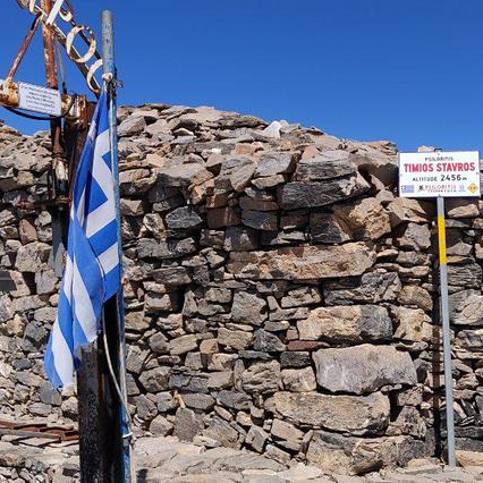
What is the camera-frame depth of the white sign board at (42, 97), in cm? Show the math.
Opposite edges: (18, 94), (62, 104)
Real span across the line of sight ~ 24.4 cm
Span in the image = sqrt((62 - 18)**2 + (104 - 94)**2) = 45 px
Focal length ~ 740 px
Distance from the camera = focal length * real span / span in the image = 740 * 24.4 / 45 = 401.2 cm
